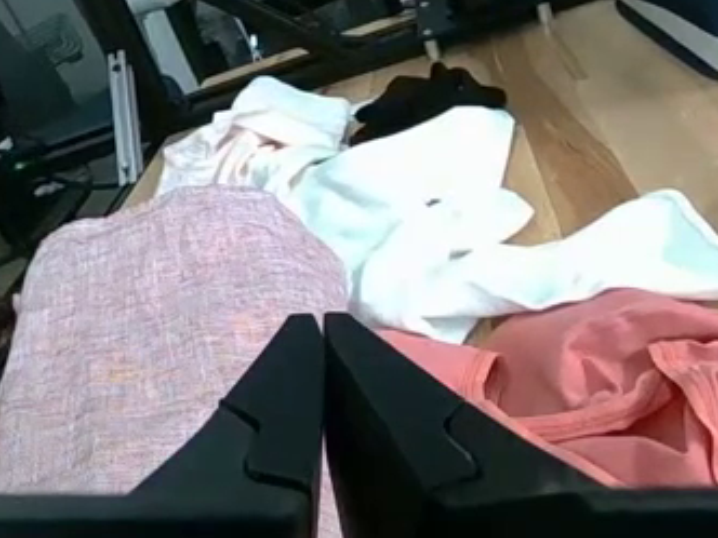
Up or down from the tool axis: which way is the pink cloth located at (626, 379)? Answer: down
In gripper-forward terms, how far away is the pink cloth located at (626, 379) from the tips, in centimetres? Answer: 12.9 centimetres
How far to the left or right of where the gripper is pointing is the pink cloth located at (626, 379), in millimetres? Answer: right 126 millimetres
